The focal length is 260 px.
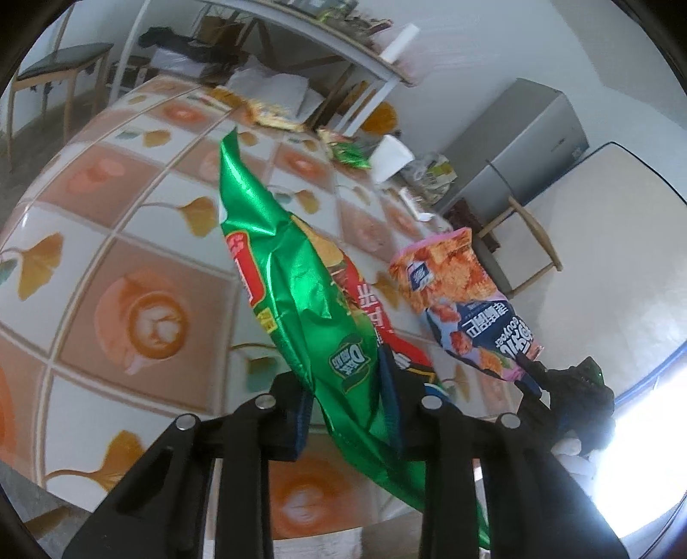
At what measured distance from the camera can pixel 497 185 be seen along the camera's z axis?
1.550 meters

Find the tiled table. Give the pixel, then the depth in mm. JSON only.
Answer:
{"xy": [141, 258], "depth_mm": 137}

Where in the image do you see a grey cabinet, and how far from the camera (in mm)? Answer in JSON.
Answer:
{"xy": [528, 142], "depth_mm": 1261}

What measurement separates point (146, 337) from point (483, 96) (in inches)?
96.91

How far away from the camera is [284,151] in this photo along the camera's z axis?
0.346 m

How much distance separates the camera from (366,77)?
1443mm

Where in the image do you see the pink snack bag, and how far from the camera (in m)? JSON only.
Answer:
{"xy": [463, 301], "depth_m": 0.270}

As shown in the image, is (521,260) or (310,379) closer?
(310,379)

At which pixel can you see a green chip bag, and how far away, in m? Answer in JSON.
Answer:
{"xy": [300, 293], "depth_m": 0.107}

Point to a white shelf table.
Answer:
(343,47)

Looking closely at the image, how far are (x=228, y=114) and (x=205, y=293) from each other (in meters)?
0.337

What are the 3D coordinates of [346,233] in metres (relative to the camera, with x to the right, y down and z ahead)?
(0.002, -0.066, 0.309)

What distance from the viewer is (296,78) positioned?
40.97 inches

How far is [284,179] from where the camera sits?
0.299 m

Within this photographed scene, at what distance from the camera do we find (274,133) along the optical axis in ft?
1.202

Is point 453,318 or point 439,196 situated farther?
point 439,196

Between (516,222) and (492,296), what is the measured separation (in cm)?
168.7

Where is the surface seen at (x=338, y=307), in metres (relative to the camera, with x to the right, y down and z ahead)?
(-0.002, 0.008, 0.114)

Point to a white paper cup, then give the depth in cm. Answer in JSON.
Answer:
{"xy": [393, 157], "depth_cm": 45.7}

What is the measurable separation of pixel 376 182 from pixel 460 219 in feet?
3.485

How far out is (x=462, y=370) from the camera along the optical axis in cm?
29.7

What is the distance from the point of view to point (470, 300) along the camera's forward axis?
268 mm

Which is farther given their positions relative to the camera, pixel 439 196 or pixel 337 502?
pixel 439 196
